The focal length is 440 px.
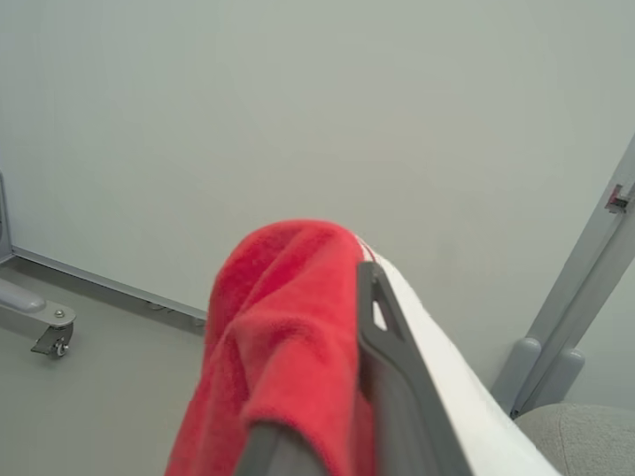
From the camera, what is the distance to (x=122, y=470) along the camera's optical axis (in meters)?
0.596

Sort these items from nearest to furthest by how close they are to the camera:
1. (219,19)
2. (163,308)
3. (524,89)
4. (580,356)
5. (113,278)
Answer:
(524,89)
(219,19)
(580,356)
(113,278)
(163,308)

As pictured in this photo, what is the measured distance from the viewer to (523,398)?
2.279 feet

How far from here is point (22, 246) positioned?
0.837 meters

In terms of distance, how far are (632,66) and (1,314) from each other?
3.402 feet

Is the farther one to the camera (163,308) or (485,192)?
(163,308)

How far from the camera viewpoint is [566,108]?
52.7cm

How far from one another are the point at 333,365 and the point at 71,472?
0.669m

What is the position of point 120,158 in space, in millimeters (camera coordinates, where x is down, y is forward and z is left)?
(-128, 707, 315)

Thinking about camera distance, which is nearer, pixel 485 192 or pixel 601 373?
pixel 485 192

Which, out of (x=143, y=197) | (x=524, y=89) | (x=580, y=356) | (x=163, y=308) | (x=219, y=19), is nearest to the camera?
(x=524, y=89)

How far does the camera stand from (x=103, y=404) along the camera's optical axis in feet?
2.227

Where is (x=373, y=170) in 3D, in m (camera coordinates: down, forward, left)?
(-0.097, 0.616, -0.080)

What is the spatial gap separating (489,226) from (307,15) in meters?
0.378

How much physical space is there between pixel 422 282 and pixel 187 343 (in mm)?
456

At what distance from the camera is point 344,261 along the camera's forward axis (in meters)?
0.104

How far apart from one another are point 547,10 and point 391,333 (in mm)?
555

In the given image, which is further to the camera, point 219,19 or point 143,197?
point 143,197

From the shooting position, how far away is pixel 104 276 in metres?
0.819

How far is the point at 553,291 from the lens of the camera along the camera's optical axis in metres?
0.623

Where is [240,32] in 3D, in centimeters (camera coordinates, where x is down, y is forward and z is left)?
(-27.7, 58.3, 10.3)

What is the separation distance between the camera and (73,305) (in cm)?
85.2

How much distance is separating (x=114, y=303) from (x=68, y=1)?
53.9cm
